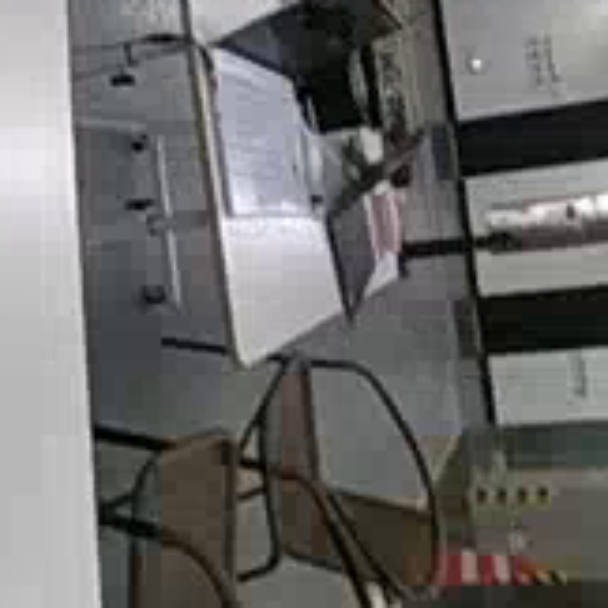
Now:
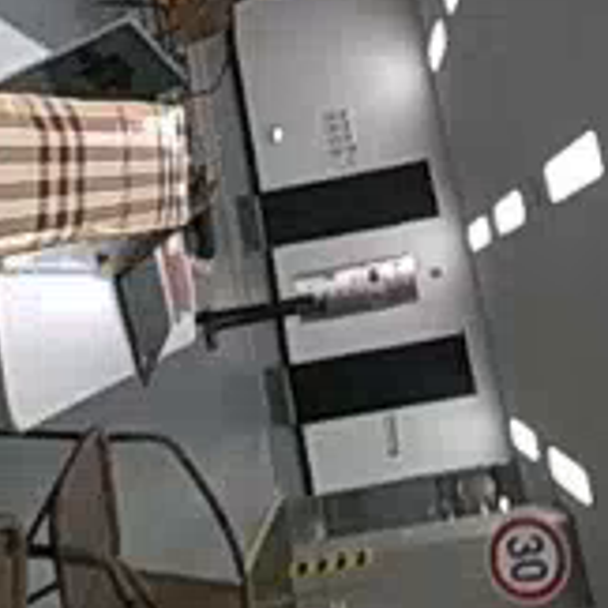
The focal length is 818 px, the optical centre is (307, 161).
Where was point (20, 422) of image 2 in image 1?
[246, 349]
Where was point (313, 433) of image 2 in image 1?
[498, 366]
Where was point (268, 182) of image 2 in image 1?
[464, 110]
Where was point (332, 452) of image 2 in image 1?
[516, 386]
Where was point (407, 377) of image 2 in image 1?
[599, 318]
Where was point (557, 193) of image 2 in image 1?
out of view
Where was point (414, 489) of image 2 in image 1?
[599, 432]
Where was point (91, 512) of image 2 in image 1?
[296, 433]
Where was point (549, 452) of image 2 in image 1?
out of view
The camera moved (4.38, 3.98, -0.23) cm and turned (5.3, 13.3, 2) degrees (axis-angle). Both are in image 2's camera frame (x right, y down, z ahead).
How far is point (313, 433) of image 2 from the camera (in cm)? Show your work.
Match in image 1: (498, 366)
Lens distortion: small
Corrected for the turn = (498, 366) rotated by (-5.3, -13.3, -2) degrees = (315, 438)
Disparity in y = 438 - 433 = 5 px, too small to triangulate
Estimated depth ≈ 819.3 cm
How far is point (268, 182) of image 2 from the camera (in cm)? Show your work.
Match in image 1: (464, 110)
Lens distortion: small
Corrected for the turn = (464, 110) rotated by (-5.3, -13.3, -2) degrees = (271, 184)
Disparity in x = 271 - 268 = 3 px, too small to triangulate
Estimated depth ≈ 835.8 cm
